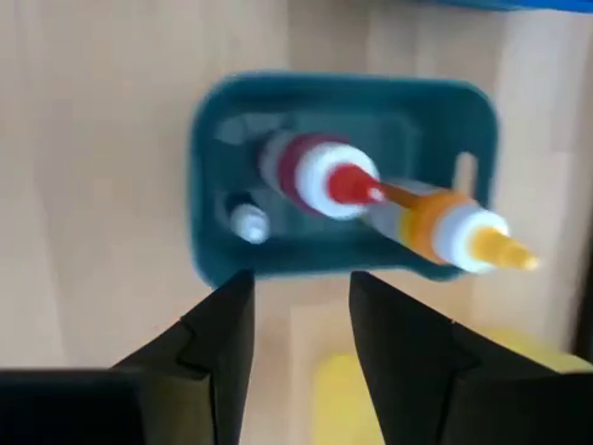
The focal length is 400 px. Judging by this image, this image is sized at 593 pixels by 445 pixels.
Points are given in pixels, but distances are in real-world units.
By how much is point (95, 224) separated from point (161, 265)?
0.044 metres

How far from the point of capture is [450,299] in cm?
30.4

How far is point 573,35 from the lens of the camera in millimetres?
276

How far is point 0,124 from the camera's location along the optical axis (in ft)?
0.641

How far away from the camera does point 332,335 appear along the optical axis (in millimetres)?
283

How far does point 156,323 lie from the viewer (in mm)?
245

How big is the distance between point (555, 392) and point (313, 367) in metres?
0.258

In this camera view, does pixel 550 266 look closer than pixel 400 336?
No

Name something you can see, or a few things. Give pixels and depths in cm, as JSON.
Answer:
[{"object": "red-capped bottle", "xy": [323, 177], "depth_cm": 14.7}, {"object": "orange-capped bottle", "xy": [456, 231], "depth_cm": 17.3}, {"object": "blue tray", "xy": [211, 186], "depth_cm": 23.0}, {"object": "small white cap", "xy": [247, 223], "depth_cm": 20.1}]

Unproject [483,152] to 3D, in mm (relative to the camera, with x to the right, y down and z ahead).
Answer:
(98, -37, 218)

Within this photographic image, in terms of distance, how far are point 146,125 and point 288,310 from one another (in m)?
0.146

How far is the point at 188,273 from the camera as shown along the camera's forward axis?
0.243 m

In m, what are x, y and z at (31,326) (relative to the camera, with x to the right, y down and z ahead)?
(-0.156, 0.061, 0.225)

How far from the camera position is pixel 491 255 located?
0.167m

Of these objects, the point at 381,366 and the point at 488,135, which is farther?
the point at 488,135

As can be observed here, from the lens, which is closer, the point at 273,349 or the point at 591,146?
the point at 273,349

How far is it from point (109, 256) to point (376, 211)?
6.12 inches

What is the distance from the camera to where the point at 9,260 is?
21.2 cm
